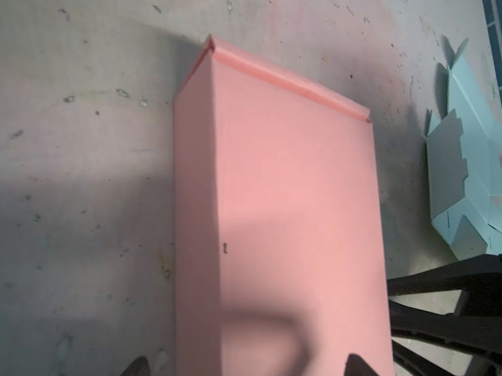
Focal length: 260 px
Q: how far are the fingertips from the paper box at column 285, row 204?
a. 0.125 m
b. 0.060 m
b. 0.060 m
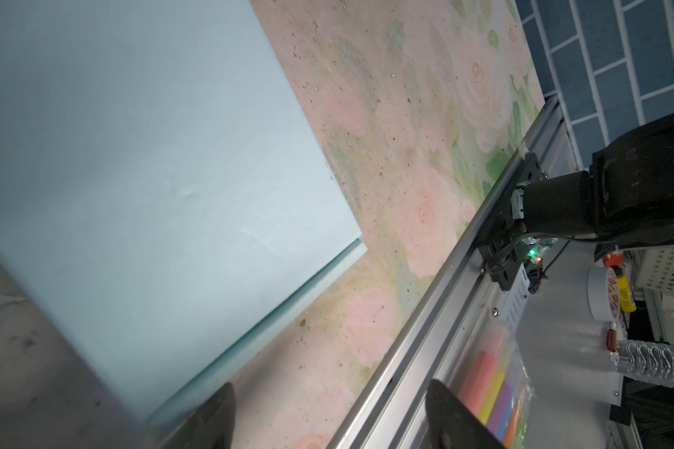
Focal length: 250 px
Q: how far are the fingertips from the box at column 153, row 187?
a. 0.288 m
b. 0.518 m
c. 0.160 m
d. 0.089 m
d. 0.089 m
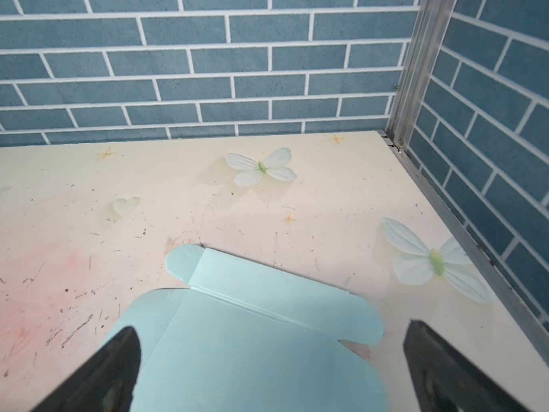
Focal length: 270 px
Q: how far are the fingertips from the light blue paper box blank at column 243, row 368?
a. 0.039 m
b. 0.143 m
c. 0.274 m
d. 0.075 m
b. 0.143 m
